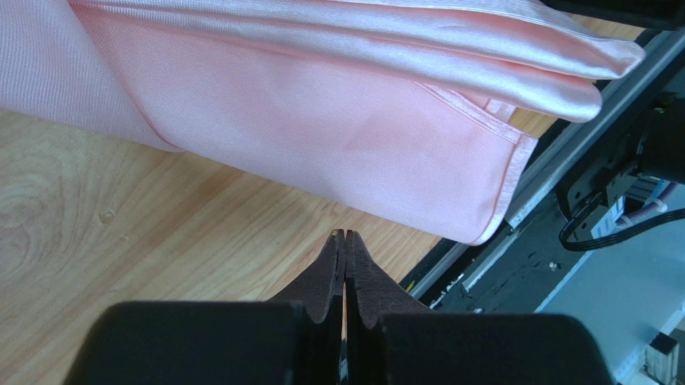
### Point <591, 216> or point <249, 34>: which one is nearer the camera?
point <249, 34>

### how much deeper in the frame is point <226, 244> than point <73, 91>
4.9 centimetres

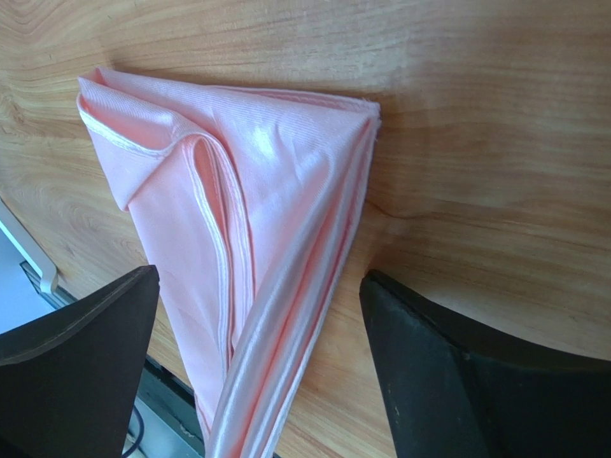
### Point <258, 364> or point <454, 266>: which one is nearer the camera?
point <454, 266>

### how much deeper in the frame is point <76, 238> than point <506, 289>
27.3 centimetres

